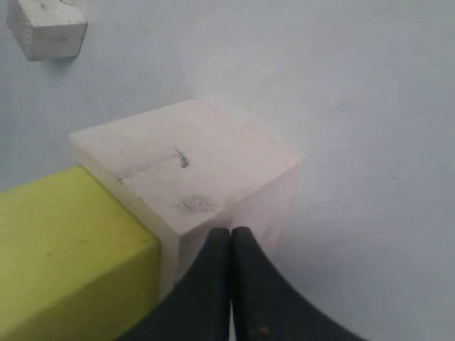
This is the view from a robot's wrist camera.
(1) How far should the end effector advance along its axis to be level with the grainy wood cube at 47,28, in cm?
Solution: 16.9 centimetres
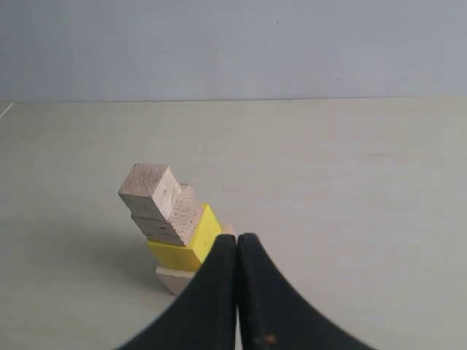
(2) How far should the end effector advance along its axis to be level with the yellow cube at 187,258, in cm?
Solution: 24.0 centimetres
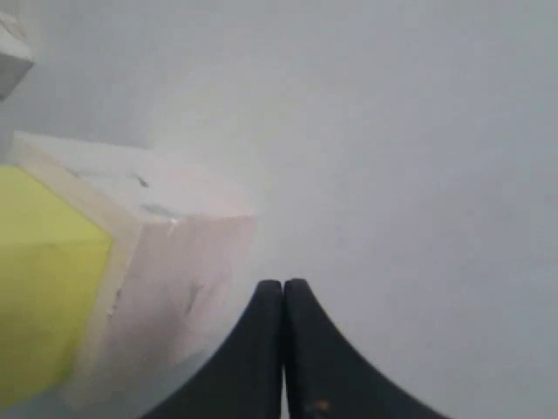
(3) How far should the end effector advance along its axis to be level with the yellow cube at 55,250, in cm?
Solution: 2.1 centimetres
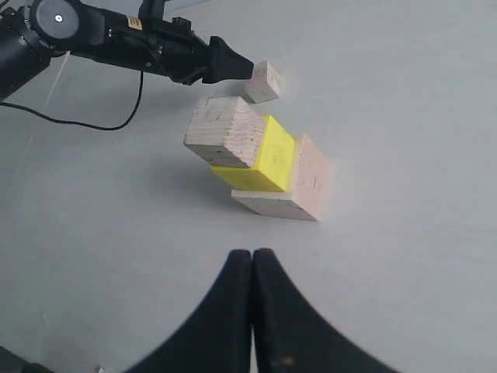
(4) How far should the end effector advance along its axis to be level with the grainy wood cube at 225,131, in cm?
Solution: 21.7 centimetres
